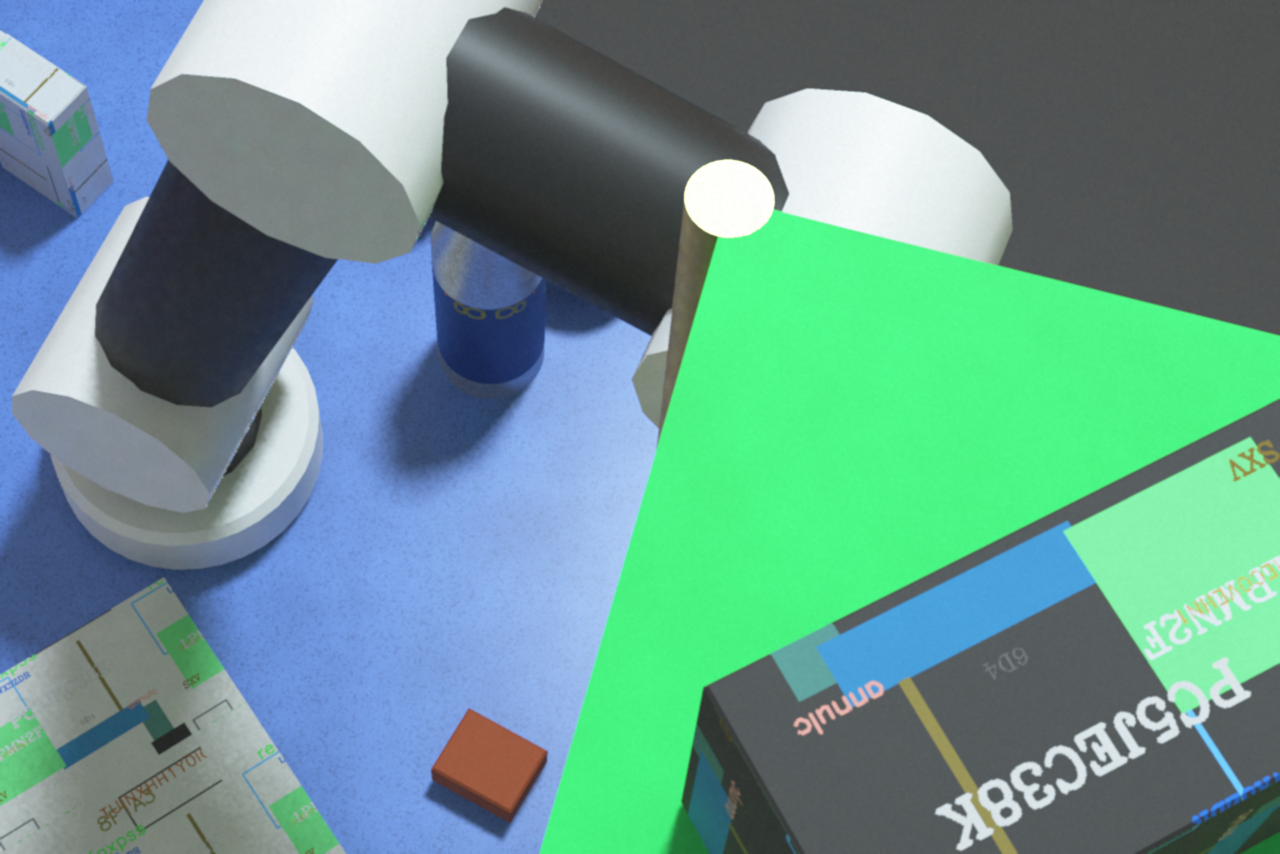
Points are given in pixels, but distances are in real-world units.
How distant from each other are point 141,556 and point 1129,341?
0.615 m

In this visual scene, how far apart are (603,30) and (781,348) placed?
170.1cm

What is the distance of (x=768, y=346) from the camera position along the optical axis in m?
0.555

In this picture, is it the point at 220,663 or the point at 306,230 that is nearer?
the point at 306,230

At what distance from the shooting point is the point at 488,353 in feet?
3.571

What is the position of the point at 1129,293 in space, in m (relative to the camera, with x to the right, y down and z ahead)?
(0.419, -0.114, 2.127)

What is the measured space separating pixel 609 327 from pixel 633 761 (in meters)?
0.646

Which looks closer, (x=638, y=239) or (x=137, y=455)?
(x=638, y=239)

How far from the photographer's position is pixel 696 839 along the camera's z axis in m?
0.506

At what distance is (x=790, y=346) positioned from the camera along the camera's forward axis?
1.823 feet

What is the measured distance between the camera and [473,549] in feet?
3.599

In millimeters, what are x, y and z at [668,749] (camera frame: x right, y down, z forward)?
(6, 67, 514)

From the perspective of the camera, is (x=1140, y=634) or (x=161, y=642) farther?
(x=161, y=642)

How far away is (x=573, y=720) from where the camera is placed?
3.494ft

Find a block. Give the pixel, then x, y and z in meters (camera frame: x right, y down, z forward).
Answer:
[489,765], at (-0.063, 0.141, 1.037)

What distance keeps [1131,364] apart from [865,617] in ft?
0.445

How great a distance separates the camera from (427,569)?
3.583ft

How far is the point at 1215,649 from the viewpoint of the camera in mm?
451
